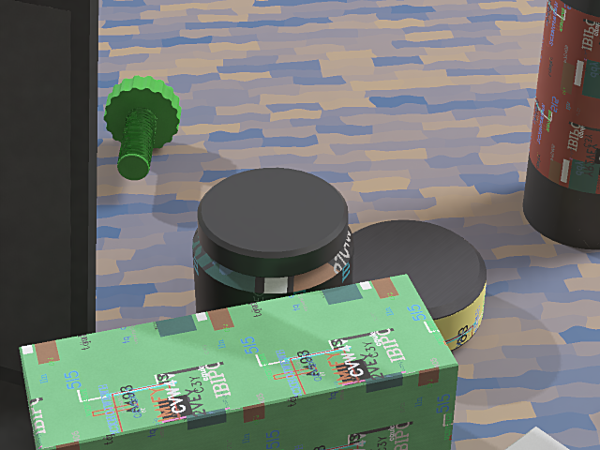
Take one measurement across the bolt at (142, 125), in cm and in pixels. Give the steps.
Actual span ≈ 4.6 cm
Opposite edges: (112, 134), (180, 115)
Span in pixels = √((180 - 112)² + (134 - 115)²) = 71 px
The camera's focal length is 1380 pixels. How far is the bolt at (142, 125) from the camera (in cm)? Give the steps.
Depth = focal length × actual span / span in pixels = 1380 × 4.6 / 71 = 89.4 cm
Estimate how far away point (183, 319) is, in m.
0.600
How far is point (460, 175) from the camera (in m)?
0.864
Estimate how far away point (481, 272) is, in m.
0.733
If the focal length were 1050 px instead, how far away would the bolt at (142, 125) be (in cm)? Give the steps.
Depth = focal length × actual span / span in pixels = 1050 × 4.6 / 71 = 68.0 cm
